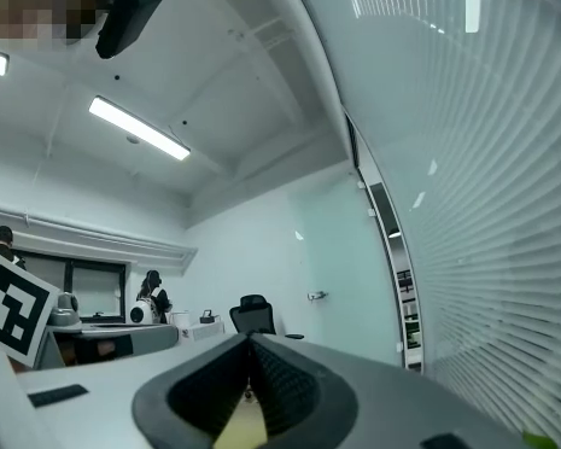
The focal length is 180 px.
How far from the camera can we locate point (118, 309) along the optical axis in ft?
5.77

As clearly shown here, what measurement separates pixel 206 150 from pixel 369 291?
260.3 centimetres

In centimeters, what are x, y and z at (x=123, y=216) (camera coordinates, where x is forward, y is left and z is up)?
(196.4, 211.3, 15.5)

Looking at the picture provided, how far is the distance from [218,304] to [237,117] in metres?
2.45

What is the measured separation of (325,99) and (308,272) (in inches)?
71.57

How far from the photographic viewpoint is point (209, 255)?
8.138 ft

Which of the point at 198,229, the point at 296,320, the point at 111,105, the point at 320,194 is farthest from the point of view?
the point at 198,229

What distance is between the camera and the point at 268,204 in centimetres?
227.1

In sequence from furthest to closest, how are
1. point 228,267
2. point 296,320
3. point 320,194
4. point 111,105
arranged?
point 228,267 > point 320,194 > point 296,320 > point 111,105

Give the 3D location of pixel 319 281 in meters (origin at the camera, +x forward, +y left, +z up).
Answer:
(1.780, -0.395, -0.565)

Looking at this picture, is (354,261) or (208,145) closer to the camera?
(354,261)

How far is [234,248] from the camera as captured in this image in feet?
7.63

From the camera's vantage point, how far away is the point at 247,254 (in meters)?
2.22

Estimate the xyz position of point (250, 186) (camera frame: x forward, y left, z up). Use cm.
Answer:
(248.4, 40.6, 52.7)

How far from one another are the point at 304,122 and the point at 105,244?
3.03 metres

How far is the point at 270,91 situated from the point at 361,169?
1.30 metres

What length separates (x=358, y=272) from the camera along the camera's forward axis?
1650mm

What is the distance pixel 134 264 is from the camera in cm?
198.7

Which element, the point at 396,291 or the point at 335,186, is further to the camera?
the point at 335,186

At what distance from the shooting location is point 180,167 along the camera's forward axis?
248.9 centimetres

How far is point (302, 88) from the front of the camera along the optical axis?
1946 mm

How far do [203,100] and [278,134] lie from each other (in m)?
1.11

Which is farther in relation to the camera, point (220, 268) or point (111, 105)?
point (220, 268)
